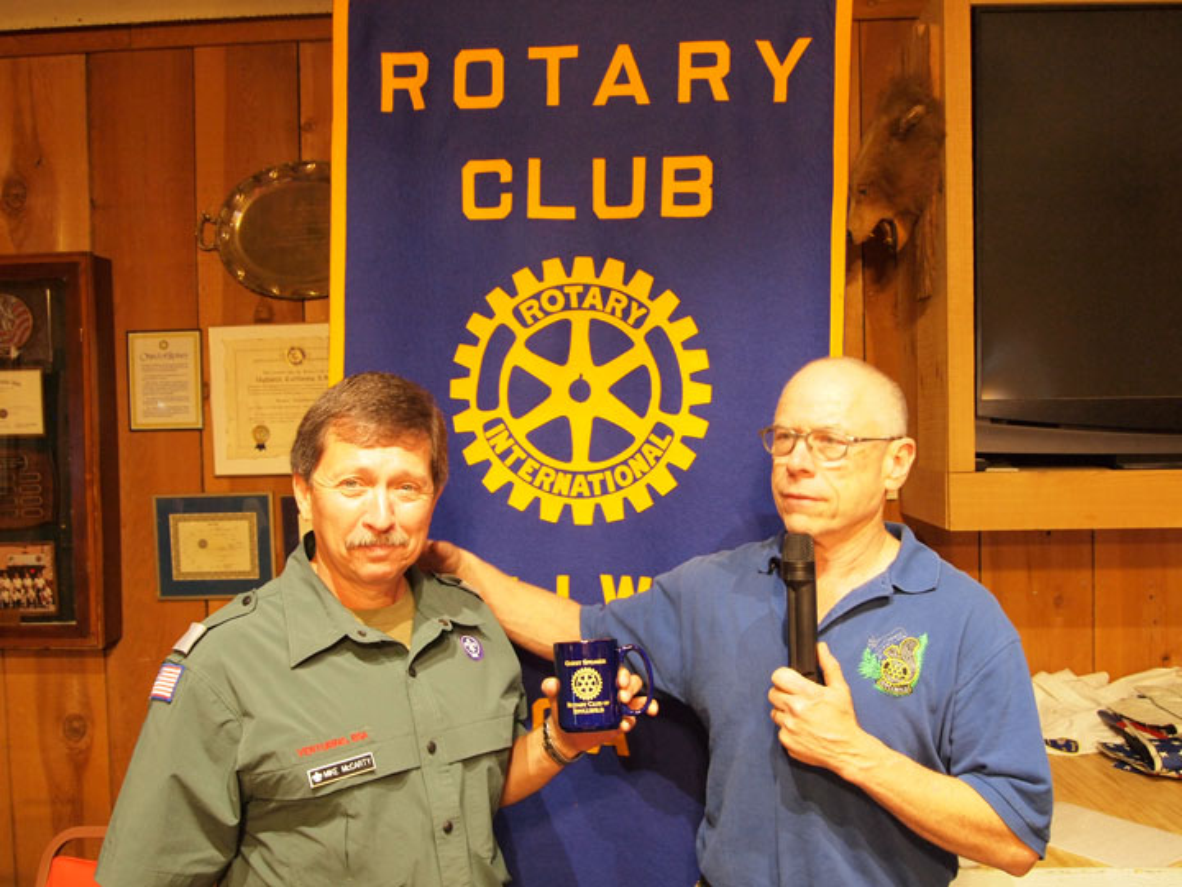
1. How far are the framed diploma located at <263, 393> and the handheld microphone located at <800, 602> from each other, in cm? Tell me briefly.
98.5 centimetres or so.
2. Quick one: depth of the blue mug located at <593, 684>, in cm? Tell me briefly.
About 107.9 centimetres from the camera.
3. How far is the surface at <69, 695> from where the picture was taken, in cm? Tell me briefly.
166.0 centimetres, roughly.
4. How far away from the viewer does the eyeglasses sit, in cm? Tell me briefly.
The eyeglasses sits about 109.9 centimetres away.
